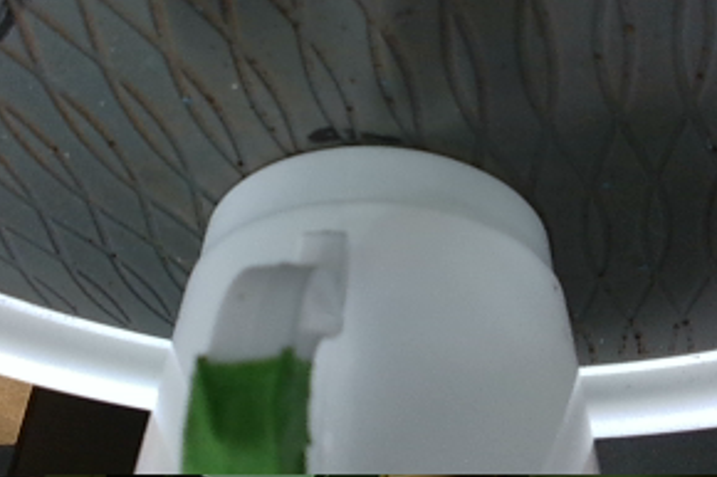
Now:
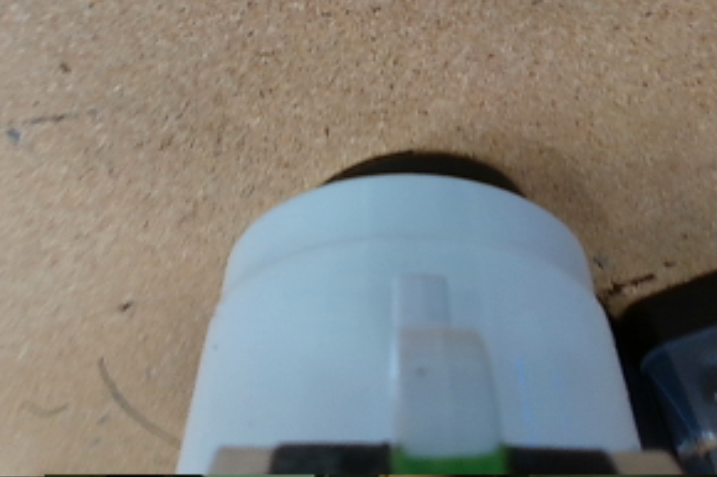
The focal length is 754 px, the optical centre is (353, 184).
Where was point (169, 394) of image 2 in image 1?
out of view
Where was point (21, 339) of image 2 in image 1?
out of view
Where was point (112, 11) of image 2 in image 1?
out of view
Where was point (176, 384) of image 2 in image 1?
out of view
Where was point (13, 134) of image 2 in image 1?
out of view
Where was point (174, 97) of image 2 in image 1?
out of view
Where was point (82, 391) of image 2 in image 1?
out of view
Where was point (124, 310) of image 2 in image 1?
out of view
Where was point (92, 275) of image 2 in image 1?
out of view
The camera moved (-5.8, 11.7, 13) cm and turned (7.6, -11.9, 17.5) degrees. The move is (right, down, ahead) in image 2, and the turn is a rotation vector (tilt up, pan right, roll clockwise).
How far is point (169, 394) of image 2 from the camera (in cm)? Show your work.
Match in image 1: out of view, so can't triangulate
Depth ~ 45.7 cm
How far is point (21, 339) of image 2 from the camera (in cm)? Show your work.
Match in image 1: out of view, so can't triangulate
Depth ~ 41.0 cm
